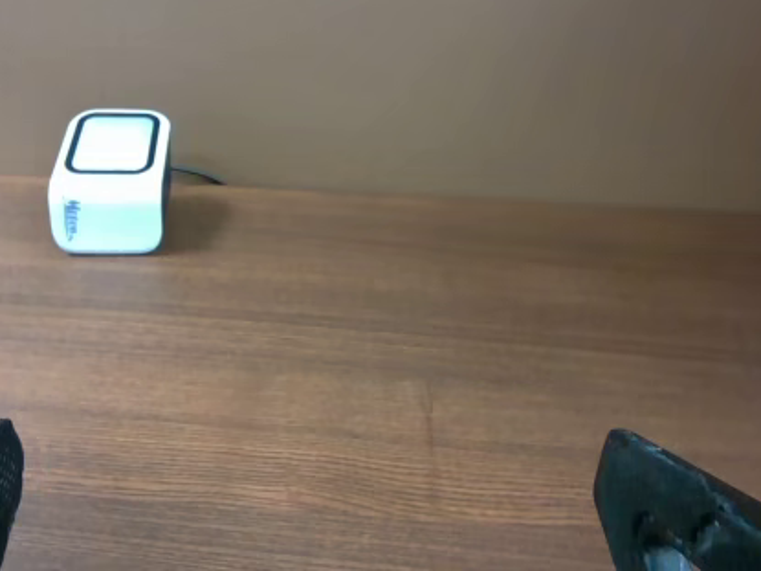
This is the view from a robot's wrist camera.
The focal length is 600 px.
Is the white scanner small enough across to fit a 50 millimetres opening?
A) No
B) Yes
A
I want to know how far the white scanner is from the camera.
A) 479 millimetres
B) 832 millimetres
A
